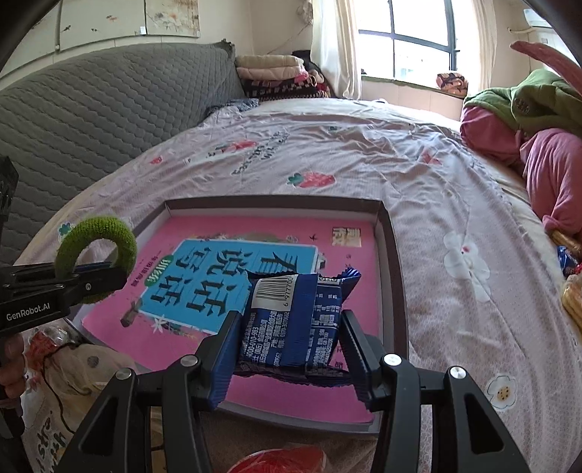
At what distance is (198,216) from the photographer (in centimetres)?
30.9

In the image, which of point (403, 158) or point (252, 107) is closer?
point (403, 158)

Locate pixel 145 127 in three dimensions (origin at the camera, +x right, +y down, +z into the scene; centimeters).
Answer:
(-62.1, -48.4, 77.2)

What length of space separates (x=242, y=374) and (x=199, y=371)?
1.72 inches

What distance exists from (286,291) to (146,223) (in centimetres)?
26.2

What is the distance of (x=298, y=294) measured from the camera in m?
0.110

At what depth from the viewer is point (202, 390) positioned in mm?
60

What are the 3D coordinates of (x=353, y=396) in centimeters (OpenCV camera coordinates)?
(3.9, 9.7, 11.4)

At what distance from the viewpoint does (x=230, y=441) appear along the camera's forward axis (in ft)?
0.320

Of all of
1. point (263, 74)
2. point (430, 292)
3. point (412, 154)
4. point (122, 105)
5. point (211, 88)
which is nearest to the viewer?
point (430, 292)

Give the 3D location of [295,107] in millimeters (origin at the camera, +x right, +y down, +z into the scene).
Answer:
(21, -685, 1089)

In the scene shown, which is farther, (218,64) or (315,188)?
(218,64)

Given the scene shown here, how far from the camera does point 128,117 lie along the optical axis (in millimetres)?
678

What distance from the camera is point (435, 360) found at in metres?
0.124

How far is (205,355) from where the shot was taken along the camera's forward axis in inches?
2.92

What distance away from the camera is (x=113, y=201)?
38.9 cm

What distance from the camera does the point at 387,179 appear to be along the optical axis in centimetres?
35.9

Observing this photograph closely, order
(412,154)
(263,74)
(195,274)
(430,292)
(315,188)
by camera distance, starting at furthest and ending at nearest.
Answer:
(263,74) → (412,154) → (315,188) → (195,274) → (430,292)

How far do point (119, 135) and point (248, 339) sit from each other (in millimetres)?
961

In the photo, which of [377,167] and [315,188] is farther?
[377,167]

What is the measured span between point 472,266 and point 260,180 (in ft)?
1.101

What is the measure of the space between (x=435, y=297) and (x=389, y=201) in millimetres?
168

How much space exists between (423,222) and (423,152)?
0.288m
